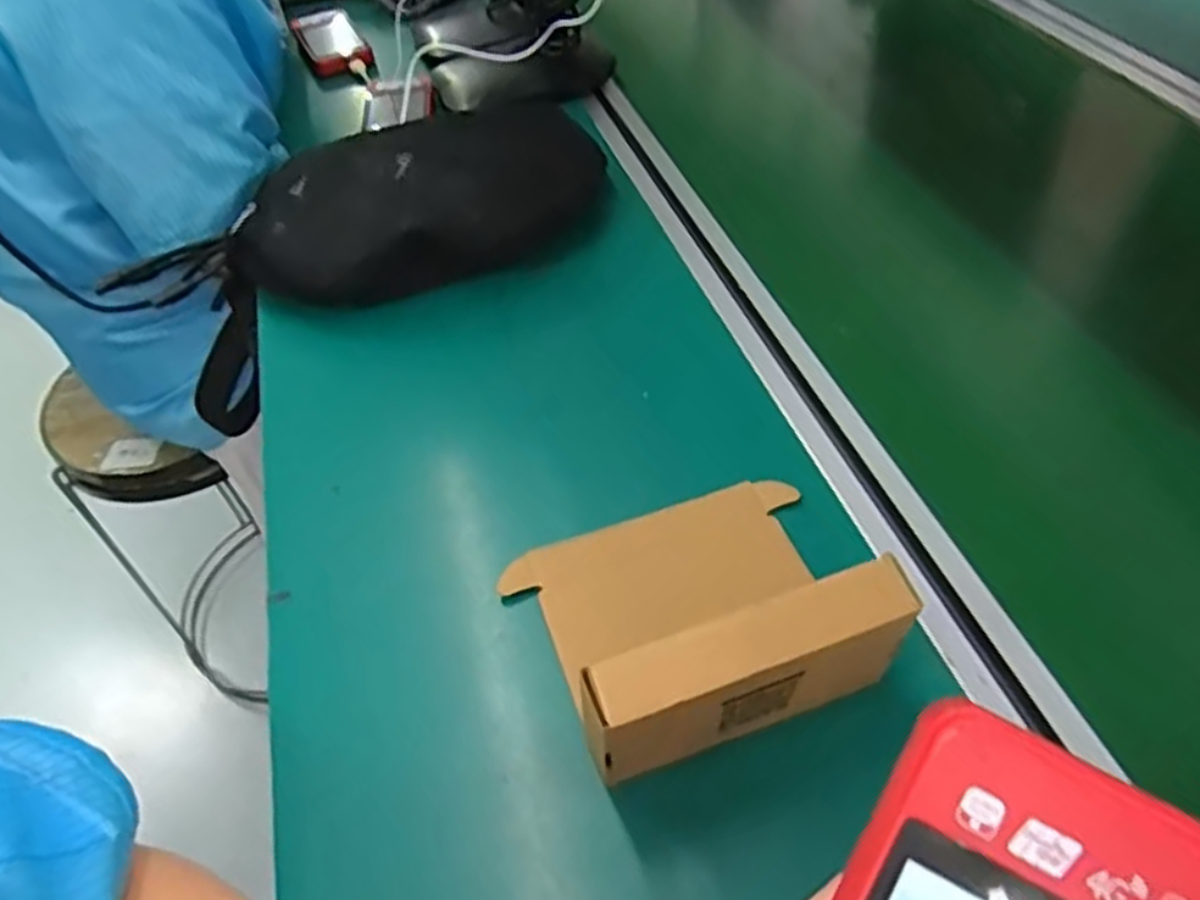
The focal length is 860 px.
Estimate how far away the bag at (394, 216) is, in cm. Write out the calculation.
Edge pixels: (230, 253), (604, 160)
Real span ≈ 27.7 cm
Span in the image = sqrt((604 - 230)^2 + (253 - 160)^2) = 385 px
Distance from the camera = focal length * real span / span in the image = 860 * 27.7 / 385 = 61.9 cm
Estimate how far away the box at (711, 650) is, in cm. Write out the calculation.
Edge pixels: (567, 688), (897, 561)
Real span ≈ 15.7 cm
Span in the image = sqrt((897 - 567)^2 + (688 - 561)^2) = 354 px
Distance from the camera = focal length * real span / span in the image = 860 * 15.7 / 354 = 38.1 cm
